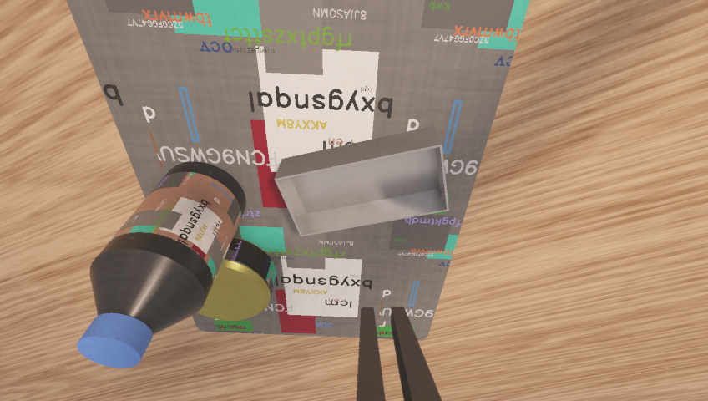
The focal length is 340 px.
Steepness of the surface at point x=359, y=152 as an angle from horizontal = 90°
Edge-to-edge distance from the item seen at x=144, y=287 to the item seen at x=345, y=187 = 0.041 m
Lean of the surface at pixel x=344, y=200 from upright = 90°
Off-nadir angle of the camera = 37°
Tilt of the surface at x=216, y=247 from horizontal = 90°
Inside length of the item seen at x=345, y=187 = 0.112 m
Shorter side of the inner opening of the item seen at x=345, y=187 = 0.053 m
